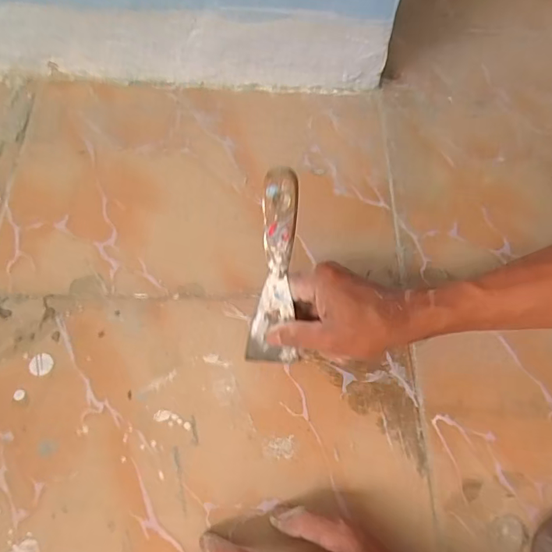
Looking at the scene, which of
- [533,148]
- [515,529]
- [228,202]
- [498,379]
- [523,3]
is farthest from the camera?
[523,3]

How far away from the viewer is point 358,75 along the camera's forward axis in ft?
1.793

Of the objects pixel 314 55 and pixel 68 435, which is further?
pixel 314 55

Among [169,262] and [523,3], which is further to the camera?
[523,3]

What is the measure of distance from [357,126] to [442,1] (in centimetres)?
29.6

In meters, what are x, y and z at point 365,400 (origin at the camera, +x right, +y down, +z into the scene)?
(0.079, 0.110, 0.400)

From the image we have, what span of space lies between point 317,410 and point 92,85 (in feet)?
1.468

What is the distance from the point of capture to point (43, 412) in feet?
1.258

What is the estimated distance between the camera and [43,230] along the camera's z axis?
0.458m

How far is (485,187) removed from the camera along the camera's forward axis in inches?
20.27

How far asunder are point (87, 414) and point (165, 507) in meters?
0.100

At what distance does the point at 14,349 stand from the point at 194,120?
0.309 meters

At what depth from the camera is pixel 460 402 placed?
1.333 ft

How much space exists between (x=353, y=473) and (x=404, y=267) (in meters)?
0.204

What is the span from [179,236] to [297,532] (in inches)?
11.37

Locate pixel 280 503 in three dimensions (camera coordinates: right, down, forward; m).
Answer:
(0.004, 0.181, 0.363)

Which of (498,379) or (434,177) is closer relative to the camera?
(498,379)

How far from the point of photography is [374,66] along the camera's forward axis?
53.6 cm

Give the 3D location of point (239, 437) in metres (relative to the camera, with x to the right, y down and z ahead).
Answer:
(-0.031, 0.136, 0.383)

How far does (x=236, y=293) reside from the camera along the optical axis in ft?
1.442

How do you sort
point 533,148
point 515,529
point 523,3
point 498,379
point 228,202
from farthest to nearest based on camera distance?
point 523,3 > point 533,148 > point 228,202 > point 498,379 > point 515,529

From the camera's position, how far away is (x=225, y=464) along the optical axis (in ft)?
1.226

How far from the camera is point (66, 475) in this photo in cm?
36.2
